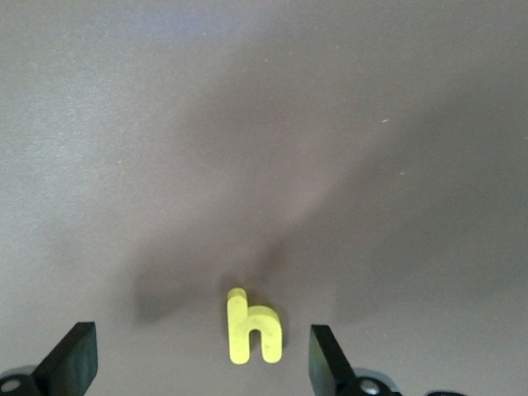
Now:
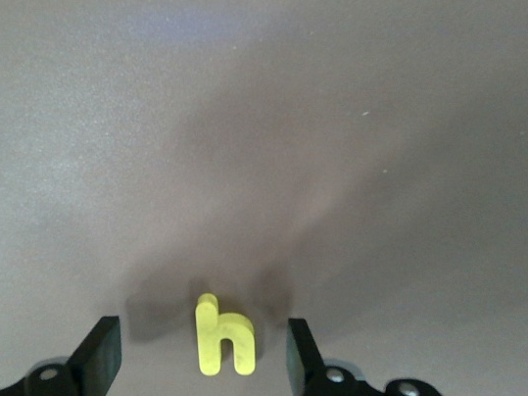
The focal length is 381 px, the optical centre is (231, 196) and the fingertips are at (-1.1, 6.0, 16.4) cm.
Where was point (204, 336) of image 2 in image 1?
[235, 328]
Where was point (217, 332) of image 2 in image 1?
[247, 324]
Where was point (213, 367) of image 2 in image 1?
[242, 356]
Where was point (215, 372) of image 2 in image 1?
[244, 361]
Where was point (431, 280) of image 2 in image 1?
[443, 264]
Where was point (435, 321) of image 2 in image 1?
[449, 302]
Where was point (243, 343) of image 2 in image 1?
[271, 333]
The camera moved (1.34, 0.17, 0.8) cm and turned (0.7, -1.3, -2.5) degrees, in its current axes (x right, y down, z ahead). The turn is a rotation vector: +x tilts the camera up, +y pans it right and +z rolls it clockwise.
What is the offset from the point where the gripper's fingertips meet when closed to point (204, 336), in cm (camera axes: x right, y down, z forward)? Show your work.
Match in image 1: (235, 328)
Lens distortion: small
With the camera's turn undone = (235, 328) rotated by (-0.7, 1.3, 2.5) degrees = (238, 334)
Shift in x = 238 − 204 = 34 px
Pixels from centre = 238 − 231 = 7 px
Depth = (focal length × move right − pixels from centre × move ahead) / shift = (381 × 1.34 − 7 × 0.8) / 34 = (510.54 − 5.6) / 34 = 504.94 / 34 = 14.9 cm
Right of the camera = (x − centre x) × depth / focal length = (204 − 231) × 14.9 / 381 = -1.1 cm
Down from the camera = (y − centre y) × depth / focal length = (336 − 196) × 14.9 / 381 = 5.5 cm
Offset = (right, down, depth) − fingertips = (-1.1, 5.5, 14.9) − (-1.1, 6.0, 16.4) = (0.0, -0.5, -1.5) cm
Is that point where the fingertips would close? yes
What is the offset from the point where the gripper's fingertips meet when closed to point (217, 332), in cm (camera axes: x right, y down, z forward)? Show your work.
Match in image 1: (247, 324)
Lens distortion: small
With the camera's turn undone = (247, 324) rotated by (-0.7, 1.3, 2.5) degrees = (250, 330)
Shift in x = 250 − 217 = 33 px
Pixels from centre = 250 − 231 = 19 px
Depth = (focal length × move right − pixels from centre × move ahead) / shift = (381 × 1.34 − 19 × 0.8) / 33 = (510.54 − 15.2) / 33 = 495.34 / 33 = 15.0 cm
Right of the camera = (x − centre x) × depth / focal length = (217 − 231) × 15.0 / 381 = -0.6 cm
Down from the camera = (y − centre y) × depth / focal length = (332 − 196) × 15.0 / 381 = 5.4 cm
Offset = (right, down, depth) − fingertips = (-0.6, 5.4, 15.0) − (-1.1, 6.0, 16.4) = (0.5, -0.6, -1.4) cm
Is that point where the fingertips would close? yes
